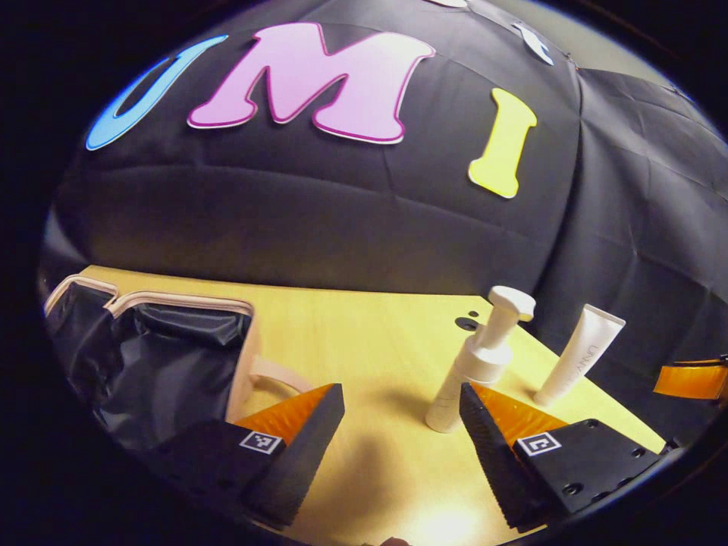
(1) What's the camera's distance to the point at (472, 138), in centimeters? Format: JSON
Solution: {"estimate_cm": 37.9}
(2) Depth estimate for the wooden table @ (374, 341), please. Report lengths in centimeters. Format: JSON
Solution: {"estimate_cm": 39.0}
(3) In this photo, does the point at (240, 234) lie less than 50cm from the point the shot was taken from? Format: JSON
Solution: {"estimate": true}
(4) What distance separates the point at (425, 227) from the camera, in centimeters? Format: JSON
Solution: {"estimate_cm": 46.4}
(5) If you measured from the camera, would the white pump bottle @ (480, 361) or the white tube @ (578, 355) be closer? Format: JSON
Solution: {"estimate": "white pump bottle"}
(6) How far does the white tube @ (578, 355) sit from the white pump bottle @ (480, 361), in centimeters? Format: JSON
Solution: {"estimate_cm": 18.2}
